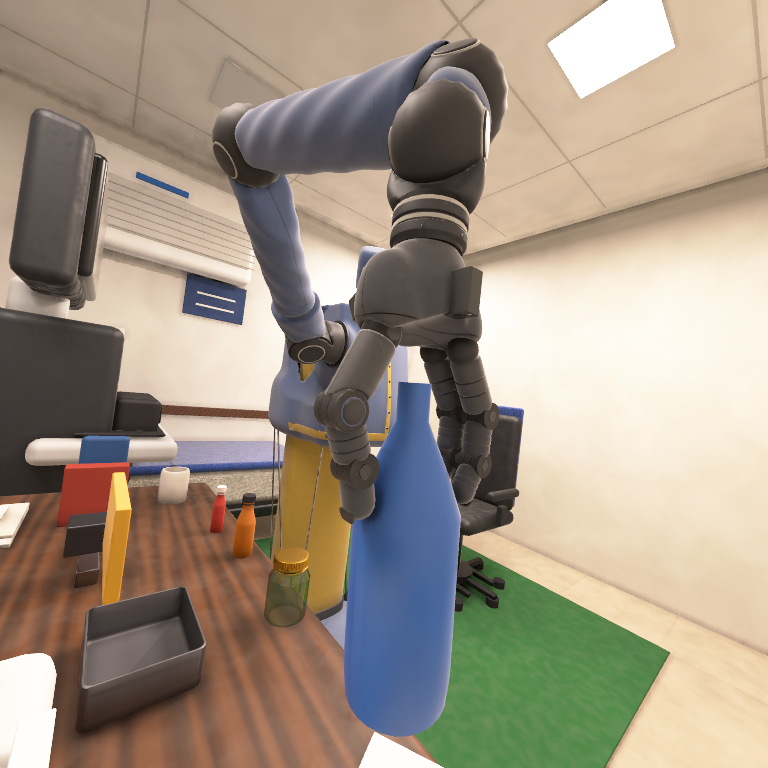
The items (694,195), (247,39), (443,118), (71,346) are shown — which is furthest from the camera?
(694,195)

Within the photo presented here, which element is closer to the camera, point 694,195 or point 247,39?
point 247,39

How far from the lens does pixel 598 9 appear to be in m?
1.301

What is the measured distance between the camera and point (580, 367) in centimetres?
263.4

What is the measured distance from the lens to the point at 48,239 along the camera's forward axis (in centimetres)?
95.9

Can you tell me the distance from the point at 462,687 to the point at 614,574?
1.609m

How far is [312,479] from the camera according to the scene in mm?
1283

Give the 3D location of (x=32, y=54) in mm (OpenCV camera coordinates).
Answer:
(-1875, -1758, 1810)

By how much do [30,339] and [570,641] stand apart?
2551 mm

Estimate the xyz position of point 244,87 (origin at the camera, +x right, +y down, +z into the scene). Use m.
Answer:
(-0.757, -1.610, 1.843)

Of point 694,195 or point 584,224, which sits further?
point 584,224

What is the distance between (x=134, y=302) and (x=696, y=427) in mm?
3778

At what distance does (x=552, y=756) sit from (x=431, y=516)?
1.527m

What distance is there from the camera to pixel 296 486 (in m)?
1.256

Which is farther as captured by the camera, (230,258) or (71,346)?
(230,258)

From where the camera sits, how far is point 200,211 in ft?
7.968

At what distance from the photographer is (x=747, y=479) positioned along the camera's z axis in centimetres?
190.5

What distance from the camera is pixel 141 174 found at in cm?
220.2

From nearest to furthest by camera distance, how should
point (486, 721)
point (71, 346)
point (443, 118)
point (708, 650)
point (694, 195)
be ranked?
point (443, 118), point (71, 346), point (486, 721), point (708, 650), point (694, 195)

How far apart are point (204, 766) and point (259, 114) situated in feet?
2.543

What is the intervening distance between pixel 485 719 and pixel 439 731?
0.617ft

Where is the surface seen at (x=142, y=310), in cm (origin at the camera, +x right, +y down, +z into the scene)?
(-171.4, -52.2, 240.9)

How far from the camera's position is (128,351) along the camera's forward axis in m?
2.372
